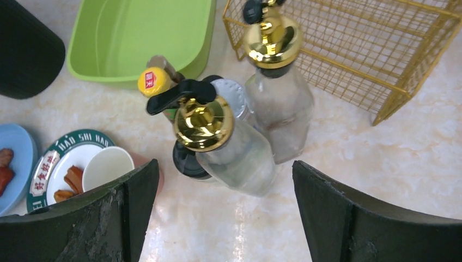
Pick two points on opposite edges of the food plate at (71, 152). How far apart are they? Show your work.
True size: about 18.1 cm
Edge pixels: (26, 204), (95, 130)
Size in pixels = sqrt((95 - 26)^2 + (204 - 130)^2) = 101 px
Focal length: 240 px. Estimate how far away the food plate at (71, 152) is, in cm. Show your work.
Distance from the camera = focal length * true size / size in pixels = 240 * 18.1 / 101 = 43.0 cm
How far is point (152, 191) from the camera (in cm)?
13.6
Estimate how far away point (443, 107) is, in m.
0.34
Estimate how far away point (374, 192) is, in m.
0.33
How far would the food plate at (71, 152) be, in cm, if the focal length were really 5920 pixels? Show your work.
Distance from the camera = focal length * true size / size in pixels = 5920 * 18.1 / 101 = 1060.9 cm
